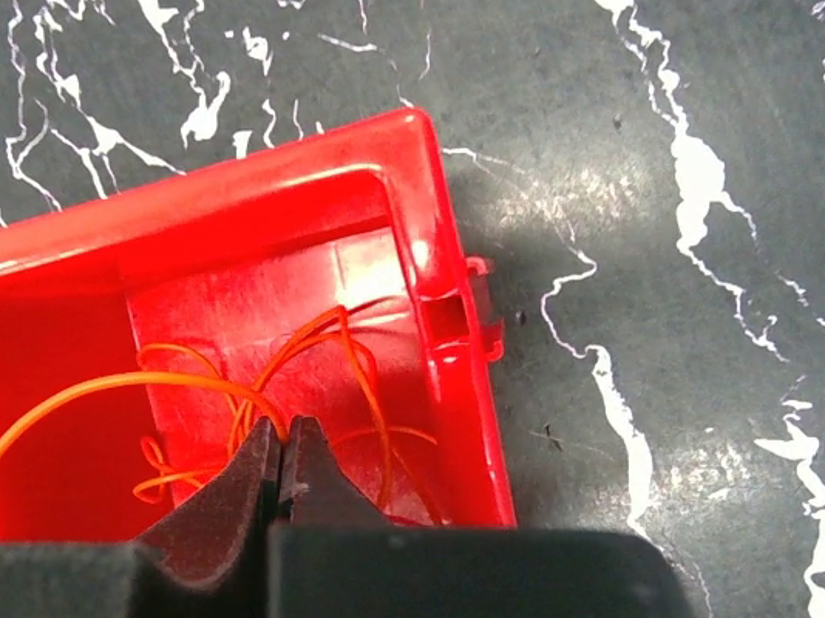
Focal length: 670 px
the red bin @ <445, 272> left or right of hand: right
